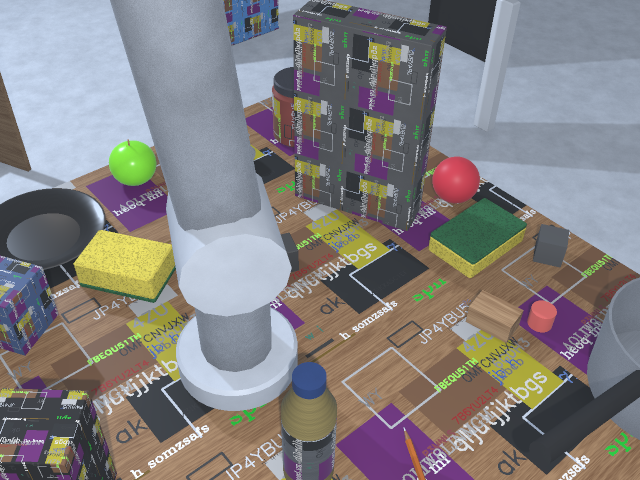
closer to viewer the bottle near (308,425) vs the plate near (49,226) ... the bottle
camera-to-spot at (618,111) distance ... 238.4 centimetres
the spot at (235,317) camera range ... 70.6 centimetres
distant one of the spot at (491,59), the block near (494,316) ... the spot at (491,59)
